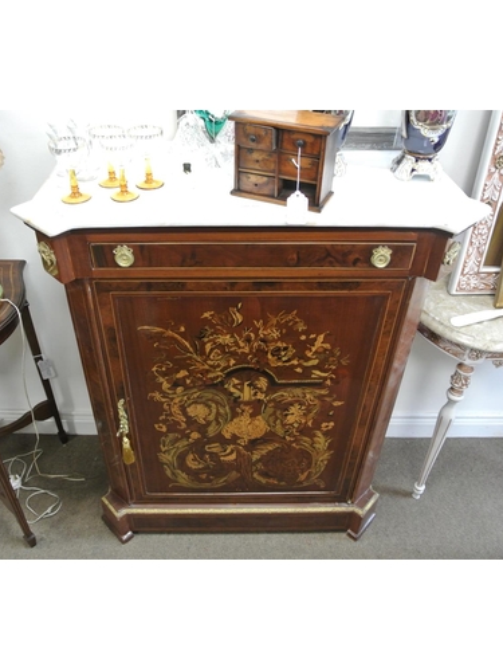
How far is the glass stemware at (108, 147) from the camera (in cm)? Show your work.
Endpoints: (105, 124), (116, 187)
Actual span ≈ 14.9 cm
Span in the image = sqrt((116 - 105)^2 + (187 - 124)^2) = 64 px
Focal length ≈ 530 px
Depth = focal length * actual span / span in the image = 530 * 14.9 / 64 = 123.4 cm
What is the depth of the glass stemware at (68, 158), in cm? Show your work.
Endpoints: (79, 137), (79, 181)
Actual span ≈ 9.7 cm
Span in the image = 181 - 137 = 44 px
Depth = focal length * actual span / span in the image = 530 * 9.7 / 44 = 116.8 cm
